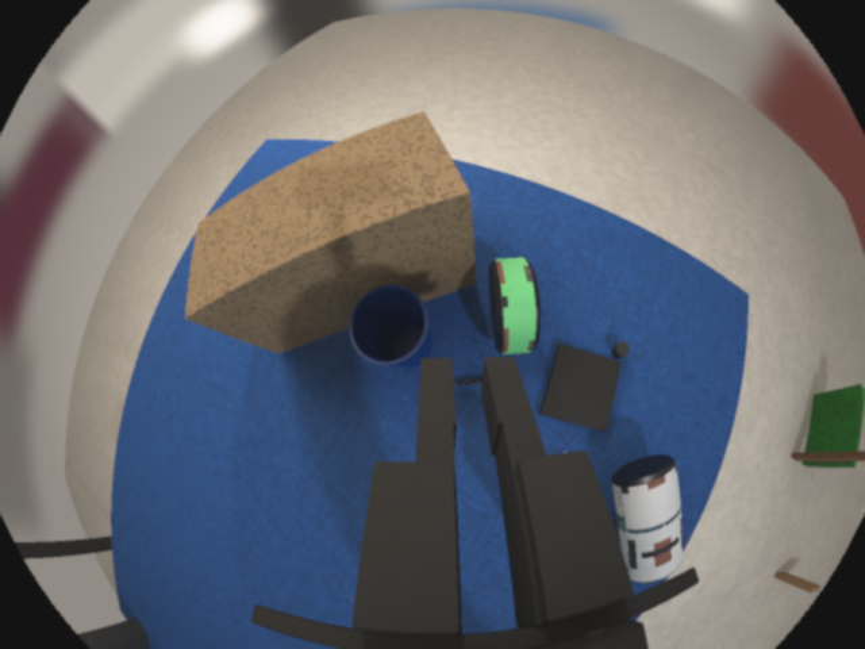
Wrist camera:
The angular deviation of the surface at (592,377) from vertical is 90°.
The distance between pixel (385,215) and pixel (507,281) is 4.1 inches.
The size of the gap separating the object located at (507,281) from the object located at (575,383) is 1.2 inches.
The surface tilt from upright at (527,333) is 39°.
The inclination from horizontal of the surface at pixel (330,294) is 90°.
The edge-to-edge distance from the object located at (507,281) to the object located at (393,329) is 2.1 inches.
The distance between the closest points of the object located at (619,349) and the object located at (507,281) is 3.7 inches.
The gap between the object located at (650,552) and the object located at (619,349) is 4.3 inches.
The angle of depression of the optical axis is 71°.
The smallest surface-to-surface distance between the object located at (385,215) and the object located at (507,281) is 0.5 inches.
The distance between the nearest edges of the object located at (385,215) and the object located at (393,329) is 0.3 inches.
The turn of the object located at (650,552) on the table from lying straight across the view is 76°.
